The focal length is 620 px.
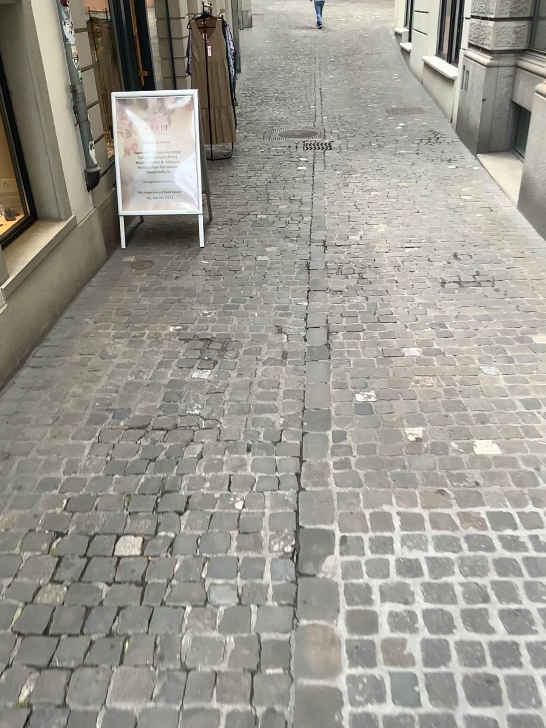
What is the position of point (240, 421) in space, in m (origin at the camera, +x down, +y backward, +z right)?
(0.25, -2.70, -0.14)

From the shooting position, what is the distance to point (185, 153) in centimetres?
485

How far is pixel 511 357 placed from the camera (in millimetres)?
3077

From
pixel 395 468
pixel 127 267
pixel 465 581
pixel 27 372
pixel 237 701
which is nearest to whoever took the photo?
pixel 237 701

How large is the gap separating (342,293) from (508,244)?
1.59 m

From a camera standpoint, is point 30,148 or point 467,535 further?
point 30,148

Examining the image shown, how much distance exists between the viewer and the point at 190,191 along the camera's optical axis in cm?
475

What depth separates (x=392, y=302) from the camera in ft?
12.3

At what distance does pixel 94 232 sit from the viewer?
4525 millimetres

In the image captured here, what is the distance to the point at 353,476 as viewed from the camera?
2.34 meters

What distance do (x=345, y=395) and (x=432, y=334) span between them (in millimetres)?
783

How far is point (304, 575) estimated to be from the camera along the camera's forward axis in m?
1.93

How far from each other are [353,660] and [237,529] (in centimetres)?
61

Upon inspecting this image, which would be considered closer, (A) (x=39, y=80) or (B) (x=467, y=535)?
(B) (x=467, y=535)

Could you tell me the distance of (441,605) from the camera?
1.81 m

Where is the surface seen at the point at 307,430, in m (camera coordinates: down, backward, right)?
(0.28, -2.62, 0.15)

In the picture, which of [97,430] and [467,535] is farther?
[97,430]

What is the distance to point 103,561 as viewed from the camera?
201cm

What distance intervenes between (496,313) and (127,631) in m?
2.66

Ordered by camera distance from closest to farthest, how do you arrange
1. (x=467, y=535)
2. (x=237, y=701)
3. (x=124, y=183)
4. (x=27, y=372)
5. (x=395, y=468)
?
(x=237, y=701) → (x=467, y=535) → (x=395, y=468) → (x=27, y=372) → (x=124, y=183)

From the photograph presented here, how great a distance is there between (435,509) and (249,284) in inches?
88.9

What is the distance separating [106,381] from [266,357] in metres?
0.81

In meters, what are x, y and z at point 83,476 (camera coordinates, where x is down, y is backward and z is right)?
(0.43, -2.39, -0.73)
